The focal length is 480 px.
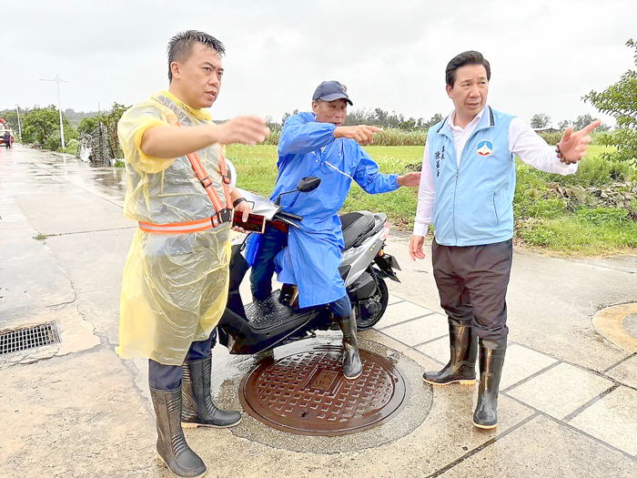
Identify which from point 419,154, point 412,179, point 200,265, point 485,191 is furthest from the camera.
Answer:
point 419,154

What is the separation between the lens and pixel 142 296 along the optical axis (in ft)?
6.33

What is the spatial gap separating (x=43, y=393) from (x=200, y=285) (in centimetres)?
143

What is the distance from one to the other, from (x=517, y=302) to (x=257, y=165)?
11.1 meters

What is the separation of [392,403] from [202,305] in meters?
1.21

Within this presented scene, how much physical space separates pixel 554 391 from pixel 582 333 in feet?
3.29

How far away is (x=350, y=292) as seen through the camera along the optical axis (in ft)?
10.7

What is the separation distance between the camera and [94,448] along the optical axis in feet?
7.33

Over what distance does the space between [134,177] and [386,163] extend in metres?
11.2

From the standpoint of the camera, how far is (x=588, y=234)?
21.2 ft

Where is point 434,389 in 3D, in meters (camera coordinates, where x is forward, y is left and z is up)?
(2.78, -0.67, -0.87)

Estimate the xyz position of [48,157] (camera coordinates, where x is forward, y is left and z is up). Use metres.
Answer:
(25.17, 14.19, 4.26)

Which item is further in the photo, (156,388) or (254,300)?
(254,300)

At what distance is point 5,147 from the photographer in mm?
30938

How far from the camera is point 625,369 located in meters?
2.96

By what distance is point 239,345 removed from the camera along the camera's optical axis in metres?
2.78

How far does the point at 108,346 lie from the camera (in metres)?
3.28

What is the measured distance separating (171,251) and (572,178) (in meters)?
9.90

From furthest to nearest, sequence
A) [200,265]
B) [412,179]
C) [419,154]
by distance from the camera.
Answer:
[419,154], [412,179], [200,265]

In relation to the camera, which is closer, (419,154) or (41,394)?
(41,394)

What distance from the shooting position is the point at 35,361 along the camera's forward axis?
3.06 metres

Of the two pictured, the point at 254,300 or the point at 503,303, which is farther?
the point at 254,300

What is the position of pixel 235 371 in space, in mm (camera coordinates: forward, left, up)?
(2977, 518, -826)
